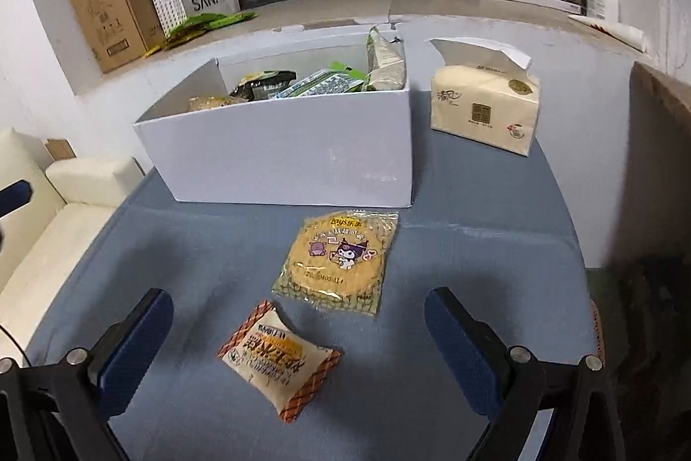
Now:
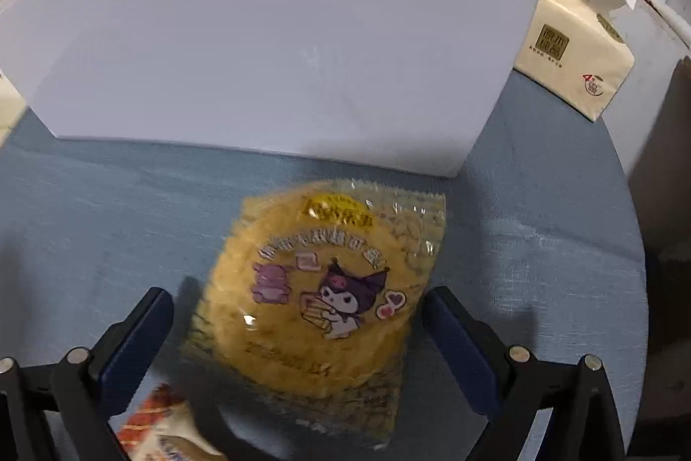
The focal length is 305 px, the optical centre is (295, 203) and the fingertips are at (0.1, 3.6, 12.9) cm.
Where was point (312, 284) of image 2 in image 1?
[334, 248]
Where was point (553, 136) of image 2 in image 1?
[484, 172]
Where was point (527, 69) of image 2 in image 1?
[470, 135]
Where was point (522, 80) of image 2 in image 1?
[468, 143]
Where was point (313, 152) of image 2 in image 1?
[333, 203]
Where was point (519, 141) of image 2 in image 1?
[456, 180]
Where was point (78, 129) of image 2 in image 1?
[194, 195]
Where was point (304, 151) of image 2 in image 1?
[329, 201]
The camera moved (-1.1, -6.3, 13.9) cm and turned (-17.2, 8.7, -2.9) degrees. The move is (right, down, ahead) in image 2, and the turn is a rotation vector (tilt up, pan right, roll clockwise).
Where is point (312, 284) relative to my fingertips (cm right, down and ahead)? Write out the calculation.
In image 1: (334, 248)
Lens distortion: small
With the camera's turn undone = (334, 248) rotated by (17.2, -8.7, 2.9) degrees = (287, 156)
Disparity in y = 156 - 284 = -128 px
Pixels from centre = 156 - 203 = -47 px
Depth = (focal length * move down - pixels from centre * move ahead) / disparity = (305 * (-6.3) - (-47) * 13.9) / (-128) = (-1921.5 - (-653.3)) / (-128) = -1268.2 / (-128) = 9.9 cm
Right of the camera = (x - centre x) * depth / focal length = (312 - 295) * 9.9 / 305 = 0.6 cm
Down from the camera = (y - centre y) * depth / focal length = (284 - 203) * 9.9 / 305 = 2.6 cm
Offset = (right, down, depth) - fingertips = (0.6, 2.6, 9.9) - (0.1, 3.6, 12.9) = (0.5, -1.0, -3.0) cm
Is that point where the fingertips would close? maybe
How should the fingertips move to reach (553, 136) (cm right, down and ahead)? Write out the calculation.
In image 1: (484, 172)
Lens distortion: too large to triangulate
Depth: about 14.5 cm
Right of the camera: about 17.3 cm
Down from the camera: about -4.5 cm
Offset = (right, down, depth) - fingertips = (17.3, -4.5, 14.5) - (0.1, 3.6, 12.9) = (17.2, -8.1, 1.6) cm
Is that point where the fingertips would close? no
